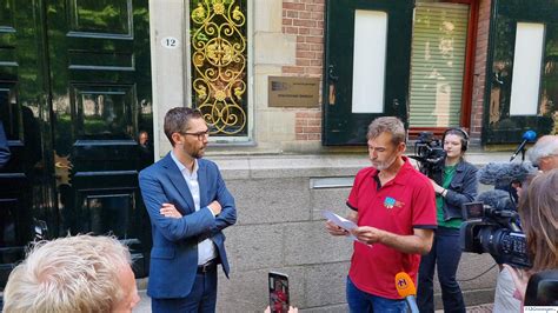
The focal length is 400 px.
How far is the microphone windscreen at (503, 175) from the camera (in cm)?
222.9
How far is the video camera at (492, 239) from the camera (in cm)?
157.2
